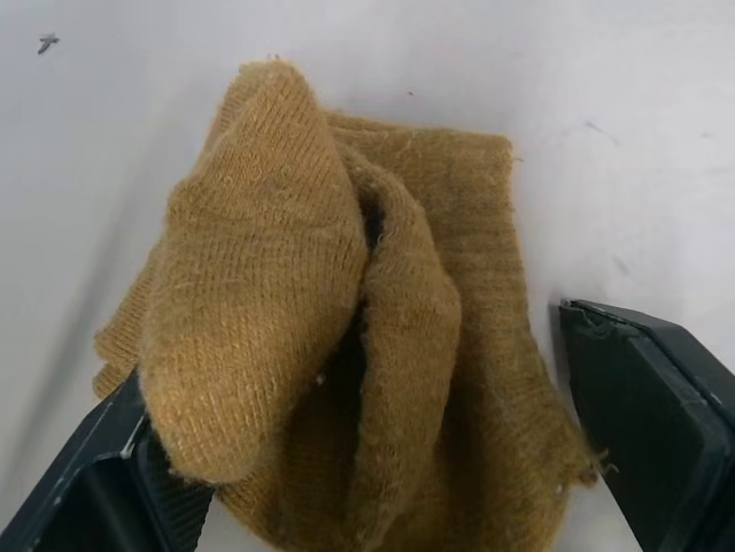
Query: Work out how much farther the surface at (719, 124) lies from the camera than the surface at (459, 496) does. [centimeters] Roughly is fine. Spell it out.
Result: three centimetres
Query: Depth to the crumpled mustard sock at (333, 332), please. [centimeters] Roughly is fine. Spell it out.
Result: seven centimetres
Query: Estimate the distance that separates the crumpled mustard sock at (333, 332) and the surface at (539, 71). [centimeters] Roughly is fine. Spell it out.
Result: ten centimetres
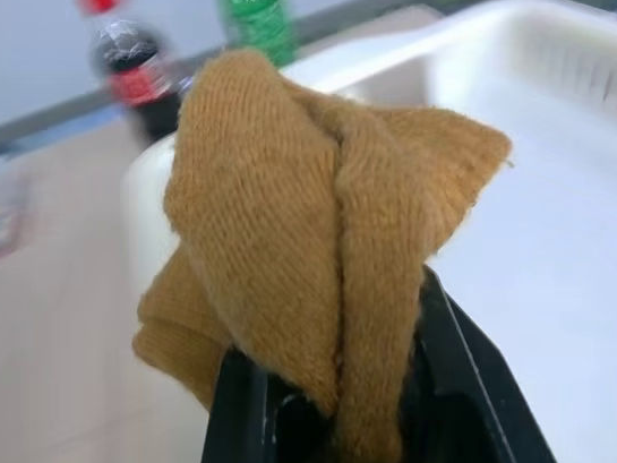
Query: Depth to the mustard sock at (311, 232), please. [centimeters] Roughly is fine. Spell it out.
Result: six centimetres
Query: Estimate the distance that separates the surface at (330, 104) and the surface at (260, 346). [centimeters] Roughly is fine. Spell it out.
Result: five centimetres
